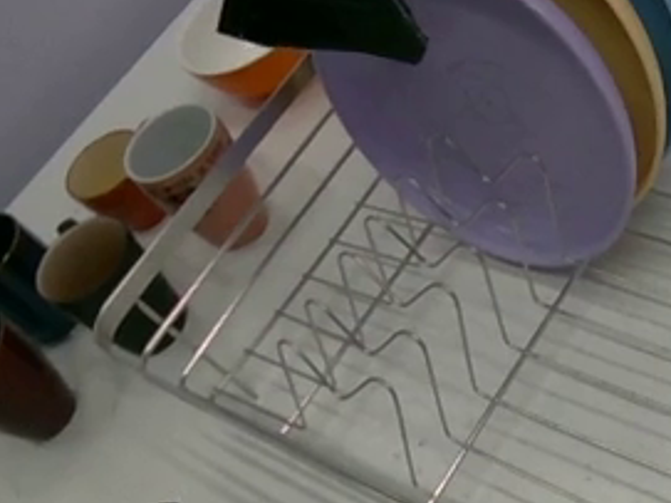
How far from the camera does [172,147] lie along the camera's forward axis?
25.99 inches

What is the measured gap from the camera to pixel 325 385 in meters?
0.577

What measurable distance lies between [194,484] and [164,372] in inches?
3.73

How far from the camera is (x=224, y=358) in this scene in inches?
25.14

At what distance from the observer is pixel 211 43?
2.652ft

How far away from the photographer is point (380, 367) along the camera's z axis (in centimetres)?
57.2

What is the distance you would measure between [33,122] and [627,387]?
2.037 feet

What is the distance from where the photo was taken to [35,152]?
3.033 ft

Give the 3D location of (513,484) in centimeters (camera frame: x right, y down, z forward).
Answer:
(9.1, 11.9, 48.5)

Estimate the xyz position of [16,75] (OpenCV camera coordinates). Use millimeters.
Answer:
(-268, -146, 896)

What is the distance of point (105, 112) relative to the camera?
88.4cm

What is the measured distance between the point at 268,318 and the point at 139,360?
0.096m

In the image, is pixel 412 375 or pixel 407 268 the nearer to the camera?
pixel 412 375

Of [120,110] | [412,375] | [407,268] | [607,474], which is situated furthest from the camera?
[120,110]

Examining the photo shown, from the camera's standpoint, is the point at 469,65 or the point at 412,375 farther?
the point at 412,375

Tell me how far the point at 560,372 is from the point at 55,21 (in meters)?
0.592

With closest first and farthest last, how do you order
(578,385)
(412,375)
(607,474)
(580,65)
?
(580,65) → (607,474) → (578,385) → (412,375)

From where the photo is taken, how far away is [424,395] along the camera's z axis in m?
0.545

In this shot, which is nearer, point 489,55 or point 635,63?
point 635,63

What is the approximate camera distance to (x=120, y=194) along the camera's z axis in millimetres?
709

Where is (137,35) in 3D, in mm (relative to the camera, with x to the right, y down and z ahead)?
(-179, -196, 963)

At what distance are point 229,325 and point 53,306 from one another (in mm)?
132

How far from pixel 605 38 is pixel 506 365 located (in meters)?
0.187
